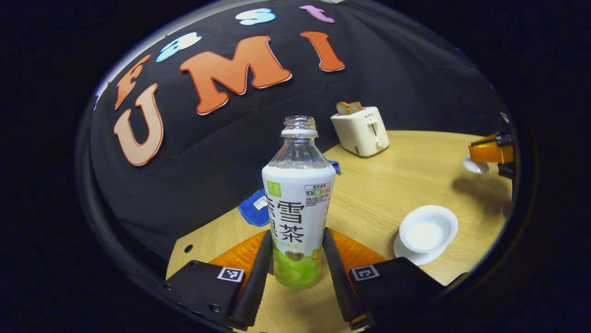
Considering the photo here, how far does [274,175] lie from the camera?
0.330ft

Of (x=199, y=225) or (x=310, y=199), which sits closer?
(x=310, y=199)

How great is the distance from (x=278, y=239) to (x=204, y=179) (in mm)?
566

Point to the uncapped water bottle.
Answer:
[298, 204]

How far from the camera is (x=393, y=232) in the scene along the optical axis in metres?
0.190

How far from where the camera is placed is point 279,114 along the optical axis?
1.926 ft

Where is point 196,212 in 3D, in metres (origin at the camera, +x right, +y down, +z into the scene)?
(-0.467, 0.232, 0.562)

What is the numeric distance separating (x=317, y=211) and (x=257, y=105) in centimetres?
56.8

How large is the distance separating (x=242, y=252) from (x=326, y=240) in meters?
0.077

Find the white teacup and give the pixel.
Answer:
(426,231)

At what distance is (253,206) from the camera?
18.45 inches

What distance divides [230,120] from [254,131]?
0.366 feet

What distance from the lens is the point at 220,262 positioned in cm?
7.5

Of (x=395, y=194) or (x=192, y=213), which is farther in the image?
(x=192, y=213)

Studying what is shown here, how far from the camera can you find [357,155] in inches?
21.44

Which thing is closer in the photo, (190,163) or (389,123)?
(190,163)

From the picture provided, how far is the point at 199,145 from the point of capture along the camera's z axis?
0.495 m

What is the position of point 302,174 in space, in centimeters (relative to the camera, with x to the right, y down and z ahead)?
(0.4, 0.4, 9.6)

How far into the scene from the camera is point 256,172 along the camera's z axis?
0.632 m
